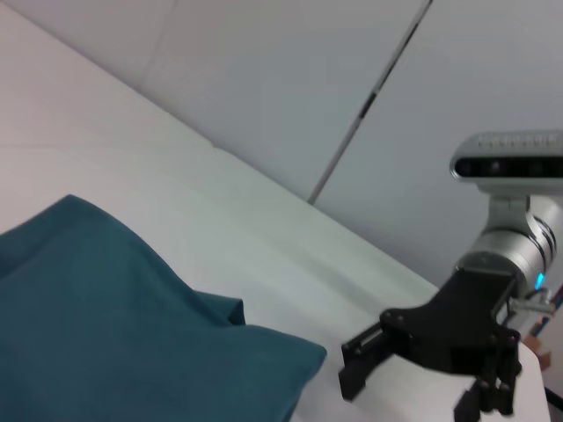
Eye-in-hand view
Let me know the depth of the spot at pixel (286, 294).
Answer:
52.1 cm
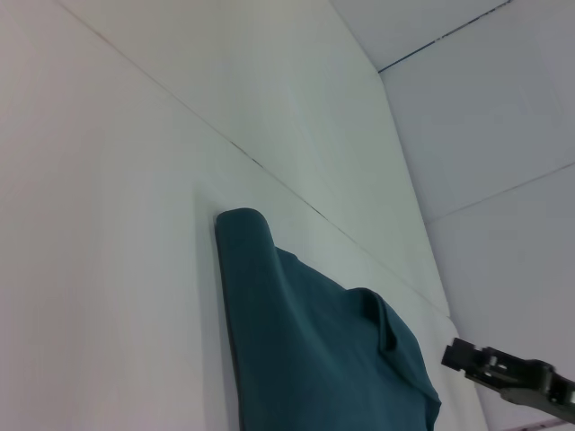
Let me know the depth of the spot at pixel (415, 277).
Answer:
81.6 cm
